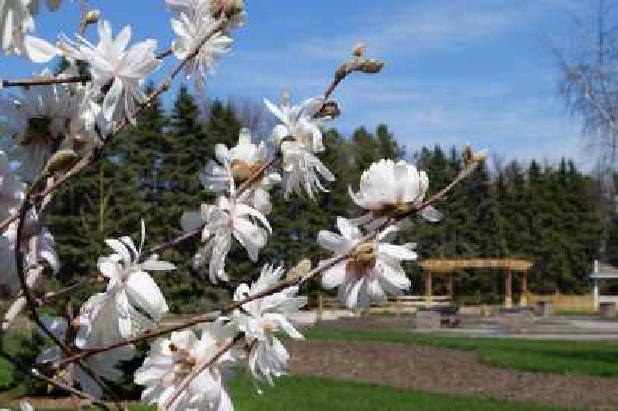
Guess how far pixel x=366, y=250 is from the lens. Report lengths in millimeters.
Around 1175 millimeters.
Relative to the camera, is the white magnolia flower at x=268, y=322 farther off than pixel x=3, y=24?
yep
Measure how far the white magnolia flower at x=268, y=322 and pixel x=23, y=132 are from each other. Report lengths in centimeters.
Estimated: 28.2 centimeters.
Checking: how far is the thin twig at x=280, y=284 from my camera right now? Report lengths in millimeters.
It's roughly 1130 millimeters from the lens.
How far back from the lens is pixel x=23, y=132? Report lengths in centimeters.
Somewhere near 121.2 centimeters.
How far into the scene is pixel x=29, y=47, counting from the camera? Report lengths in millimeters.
The camera is 943 millimeters from pixel x=29, y=47.
